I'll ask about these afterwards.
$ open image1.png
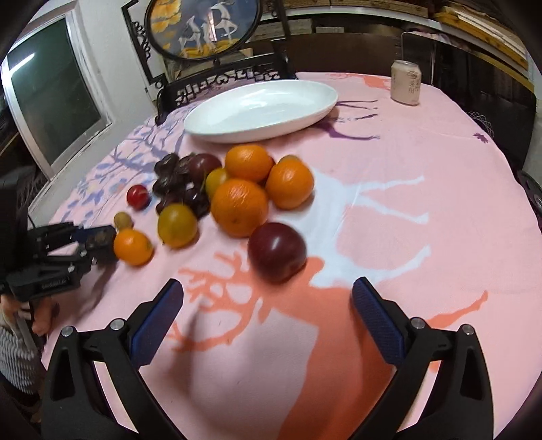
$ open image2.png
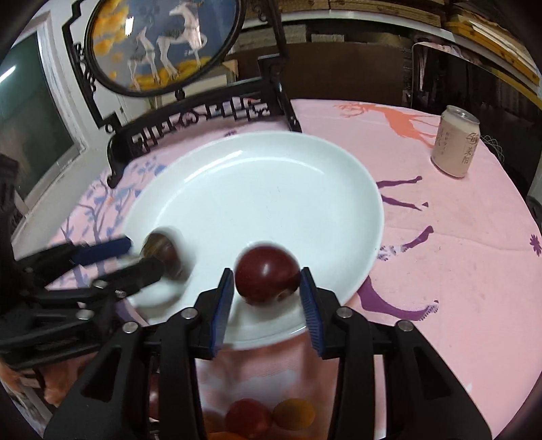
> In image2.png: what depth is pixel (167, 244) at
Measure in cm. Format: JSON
{"answer_cm": 14.7}
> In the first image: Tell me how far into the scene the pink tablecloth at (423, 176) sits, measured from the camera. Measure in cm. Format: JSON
{"answer_cm": 16.7}
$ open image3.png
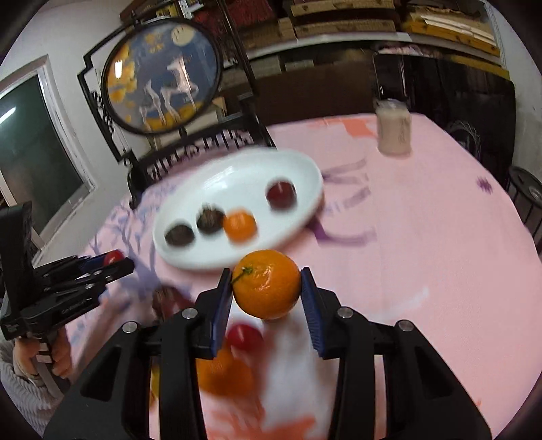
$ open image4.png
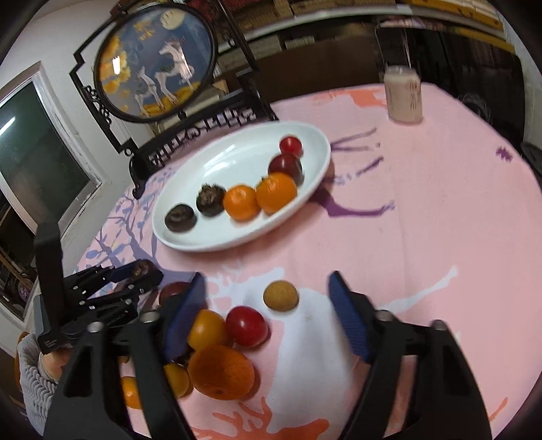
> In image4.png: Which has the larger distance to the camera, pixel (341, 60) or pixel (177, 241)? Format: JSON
{"answer": "pixel (341, 60)"}
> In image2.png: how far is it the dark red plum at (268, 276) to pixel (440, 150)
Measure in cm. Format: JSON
{"answer_cm": 27.8}
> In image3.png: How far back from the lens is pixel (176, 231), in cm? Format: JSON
{"answer_cm": 25.8}
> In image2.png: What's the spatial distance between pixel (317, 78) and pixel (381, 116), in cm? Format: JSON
{"answer_cm": 66.3}
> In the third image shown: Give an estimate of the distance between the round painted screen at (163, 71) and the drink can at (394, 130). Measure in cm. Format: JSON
{"answer_cm": 48.6}
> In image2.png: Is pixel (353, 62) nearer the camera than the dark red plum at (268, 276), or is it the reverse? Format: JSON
{"answer": "dark red plum at (268, 276)"}
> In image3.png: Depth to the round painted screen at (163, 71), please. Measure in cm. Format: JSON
{"answer_cm": 33.4}
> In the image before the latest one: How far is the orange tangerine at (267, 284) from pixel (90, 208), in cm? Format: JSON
{"answer_cm": 141.5}
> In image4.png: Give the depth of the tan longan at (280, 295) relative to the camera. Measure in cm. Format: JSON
{"answer_cm": 14.1}
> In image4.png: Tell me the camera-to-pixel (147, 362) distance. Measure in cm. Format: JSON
{"answer_cm": 4.8}
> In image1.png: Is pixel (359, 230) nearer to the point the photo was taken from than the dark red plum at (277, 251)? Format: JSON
{"answer": false}
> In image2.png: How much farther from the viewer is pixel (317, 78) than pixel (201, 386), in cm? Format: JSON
{"answer_cm": 68.4}
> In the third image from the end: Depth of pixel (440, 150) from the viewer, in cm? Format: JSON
{"answer_cm": 19.8}
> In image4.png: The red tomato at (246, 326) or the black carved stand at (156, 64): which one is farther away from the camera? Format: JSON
{"answer": "black carved stand"}
